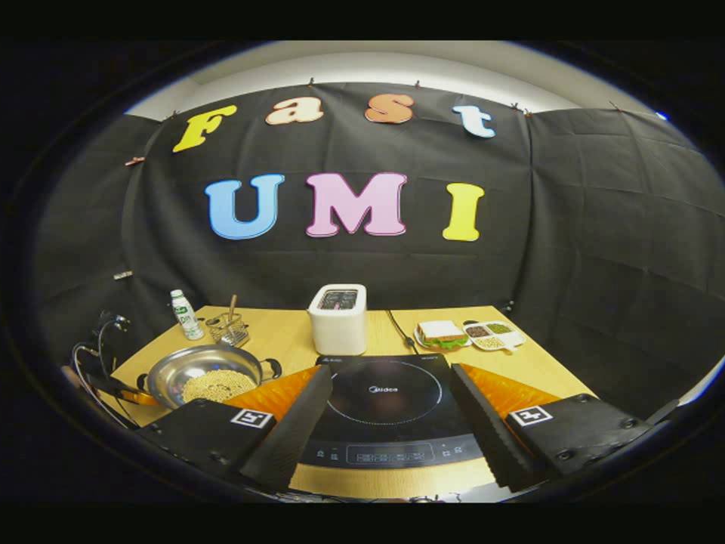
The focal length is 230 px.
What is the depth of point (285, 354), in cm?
54.9
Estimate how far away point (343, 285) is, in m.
0.694
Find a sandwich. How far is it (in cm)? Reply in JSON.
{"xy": [439, 335], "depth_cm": 56.2}
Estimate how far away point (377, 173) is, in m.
0.757
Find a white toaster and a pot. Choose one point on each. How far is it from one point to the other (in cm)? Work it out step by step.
White toaster: pixel (339, 304), depth: about 53.9 cm
Pot: pixel (225, 353), depth: about 41.1 cm
Offset in the image plane: about 30.1 cm
Depth offset = 53.9 - 41.1 = 12.8 cm
Total distance = sqrt(offset in the image plane^2 + depth offset^2) = sqrt(30.1^2 + 12.8^2) = 32.7 cm
